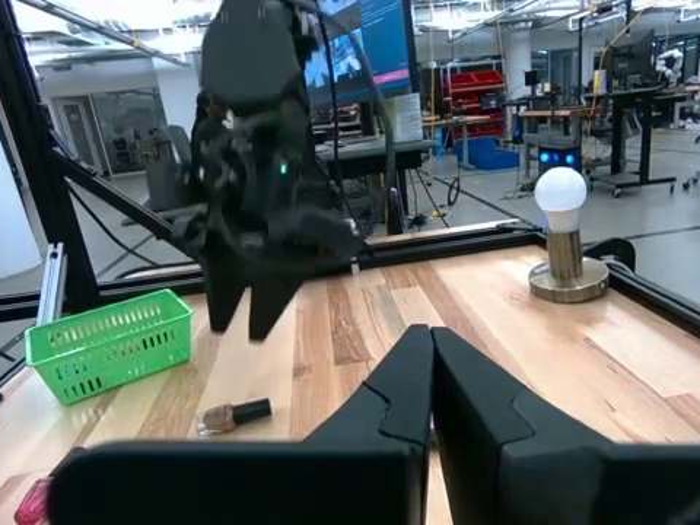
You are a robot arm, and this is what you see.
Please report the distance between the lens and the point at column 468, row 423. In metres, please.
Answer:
Around 0.068 metres
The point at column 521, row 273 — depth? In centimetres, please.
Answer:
Around 66.5 centimetres
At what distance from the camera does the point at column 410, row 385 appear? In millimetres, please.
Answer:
Around 72 millimetres
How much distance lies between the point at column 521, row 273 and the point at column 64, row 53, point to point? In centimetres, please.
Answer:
Around 493.5 centimetres
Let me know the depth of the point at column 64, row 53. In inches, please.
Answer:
Around 170.1 inches
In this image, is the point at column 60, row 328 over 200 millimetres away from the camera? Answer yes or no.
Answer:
Yes
